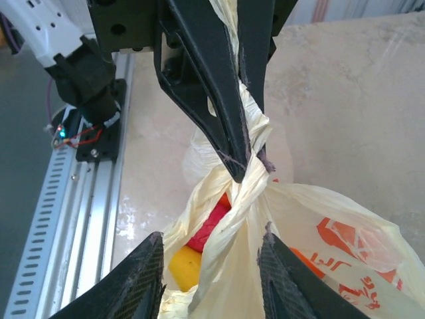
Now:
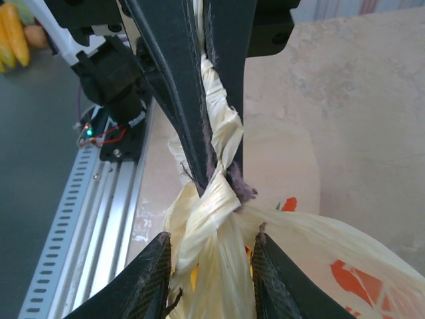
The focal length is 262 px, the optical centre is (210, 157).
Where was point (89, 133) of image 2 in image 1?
[62, 134]
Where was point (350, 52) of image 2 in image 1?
[306, 56]
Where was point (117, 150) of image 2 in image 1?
[94, 150]
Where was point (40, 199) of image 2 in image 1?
[14, 203]
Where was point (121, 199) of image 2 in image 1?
[102, 197]
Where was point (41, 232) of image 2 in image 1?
[19, 236]
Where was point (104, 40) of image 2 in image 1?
[82, 43]
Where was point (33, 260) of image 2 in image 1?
[13, 263]
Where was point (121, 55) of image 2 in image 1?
[98, 57]
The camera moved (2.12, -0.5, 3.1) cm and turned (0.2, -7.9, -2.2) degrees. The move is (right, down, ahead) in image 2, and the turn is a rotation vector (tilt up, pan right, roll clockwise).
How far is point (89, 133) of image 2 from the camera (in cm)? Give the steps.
Match in image 1: (62, 134)
Lens distortion: small
Corrected for the turn = (62, 134) rotated by (-0.2, 7.9, 2.2) degrees = (107, 132)
Shift in x = 107 − 89 = 18 px
Pixels from centre = 107 − 210 = -103 px
Depth = (focal length × move right − pixels from centre × move ahead) ÷ shift = (262 × 2.12 − (-103) × 3.1) ÷ 18 = (555.44 − (-319.3)) ÷ 18 = 874.74 ÷ 18 = 48.6 cm
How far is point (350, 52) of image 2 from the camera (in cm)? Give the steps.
Match in image 1: (306, 56)
Lens distortion: small
Corrected for the turn = (306, 56) rotated by (-0.2, 7.9, 2.2) degrees = (353, 55)
Shift in x = 353 − 350 = 3 px, too small to triangulate
Depth ≈ 50.2 cm
